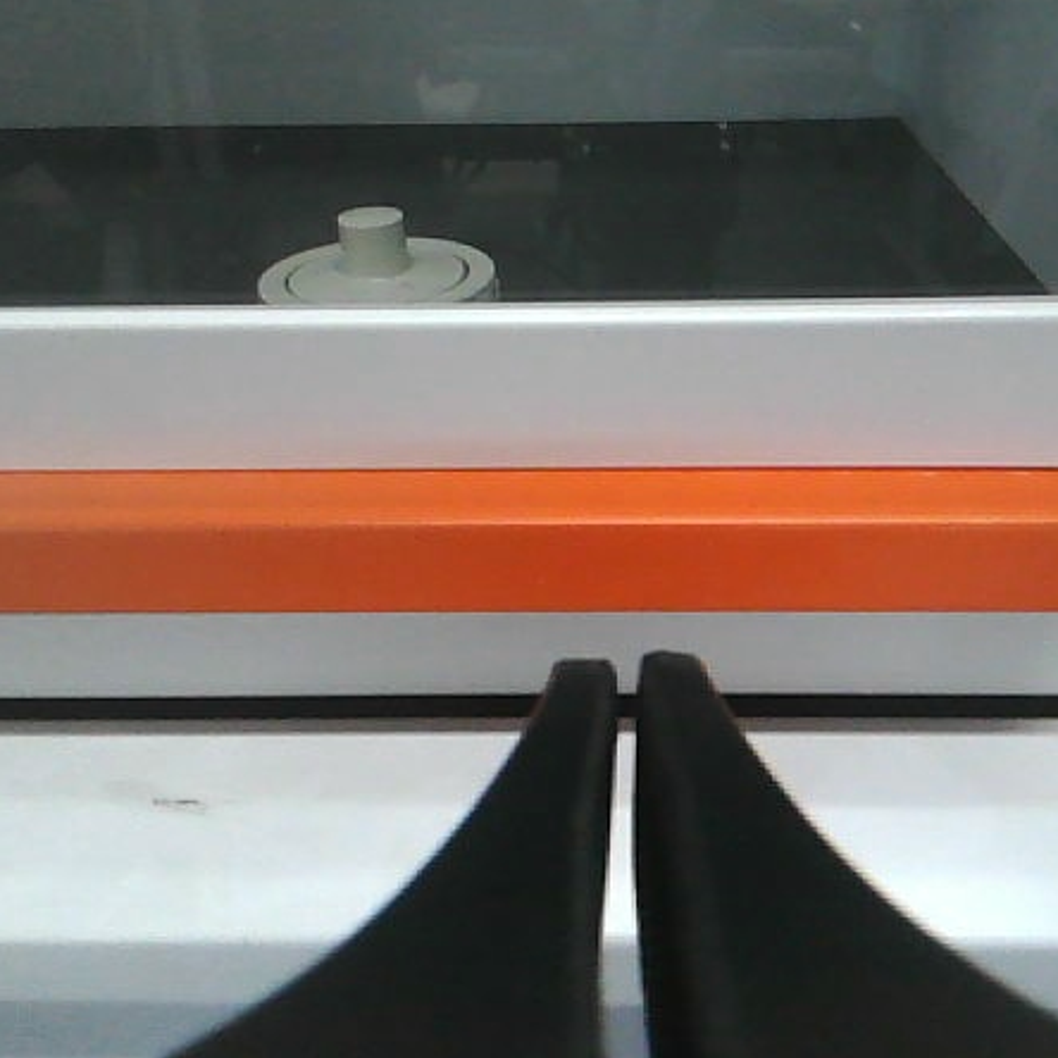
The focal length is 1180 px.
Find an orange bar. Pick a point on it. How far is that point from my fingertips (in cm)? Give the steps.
Where the fingertips would meet: at (630, 743), depth ≈ 12.0 cm
Orange bar: at (515, 537), depth ≈ 23.1 cm
Forward = object depth − fingertip depth = 23.1 − 12.0 = 11.1 cm
Right of the fingertips ≈ -2.2 cm
Down from the fingertips ≈ -1.2 cm
Straight-line distance = √(forward² + right² + down²) = √(11.1² + (-2.2)² + (-1.2)²) = 11.4 cm
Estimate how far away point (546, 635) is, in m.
0.254
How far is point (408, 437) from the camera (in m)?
0.248
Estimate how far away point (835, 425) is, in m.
0.245
